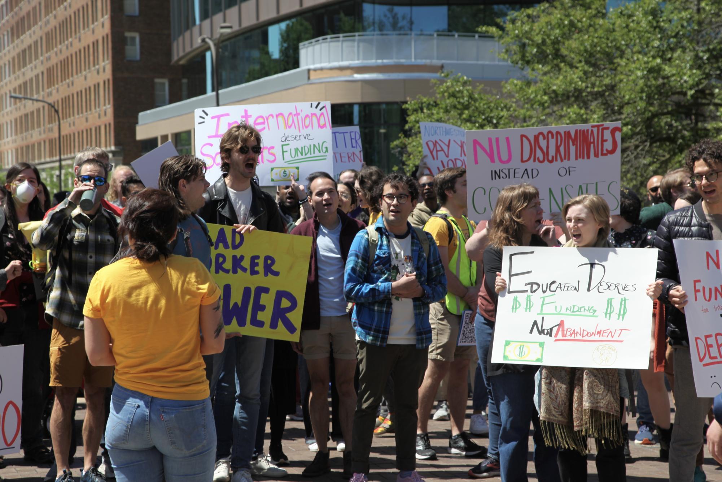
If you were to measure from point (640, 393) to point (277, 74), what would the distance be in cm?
3232

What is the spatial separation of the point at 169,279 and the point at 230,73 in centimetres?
4325

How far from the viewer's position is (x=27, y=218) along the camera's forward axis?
651 centimetres

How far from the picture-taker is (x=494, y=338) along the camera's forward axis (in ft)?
15.6

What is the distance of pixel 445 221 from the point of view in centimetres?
657

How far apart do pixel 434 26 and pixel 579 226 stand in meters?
31.2

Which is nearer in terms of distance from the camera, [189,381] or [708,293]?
[189,381]

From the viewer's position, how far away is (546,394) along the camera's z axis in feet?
15.2

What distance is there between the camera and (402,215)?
17.9ft

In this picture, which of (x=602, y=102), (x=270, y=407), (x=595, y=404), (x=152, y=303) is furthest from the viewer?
(x=602, y=102)

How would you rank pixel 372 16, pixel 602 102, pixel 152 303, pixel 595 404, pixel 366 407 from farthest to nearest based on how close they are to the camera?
pixel 372 16 > pixel 602 102 > pixel 366 407 > pixel 595 404 > pixel 152 303

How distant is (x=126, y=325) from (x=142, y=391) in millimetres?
308

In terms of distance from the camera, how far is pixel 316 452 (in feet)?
21.2

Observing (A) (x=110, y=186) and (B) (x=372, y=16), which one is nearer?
(A) (x=110, y=186)

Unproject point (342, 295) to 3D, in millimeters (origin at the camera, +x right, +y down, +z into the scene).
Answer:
(-135, 405, 5996)

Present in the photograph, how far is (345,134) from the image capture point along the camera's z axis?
33.0ft

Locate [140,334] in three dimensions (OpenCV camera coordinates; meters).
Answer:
(-0.97, 0.41, 3.52)

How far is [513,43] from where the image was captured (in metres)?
24.5

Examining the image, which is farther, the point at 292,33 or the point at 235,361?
the point at 292,33

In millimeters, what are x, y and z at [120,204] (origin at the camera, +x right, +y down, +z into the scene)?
(-2139, -326, 7102)

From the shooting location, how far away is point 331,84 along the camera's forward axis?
32312 mm

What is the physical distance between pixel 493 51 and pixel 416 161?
14.7 ft

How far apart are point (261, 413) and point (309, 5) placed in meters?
33.6
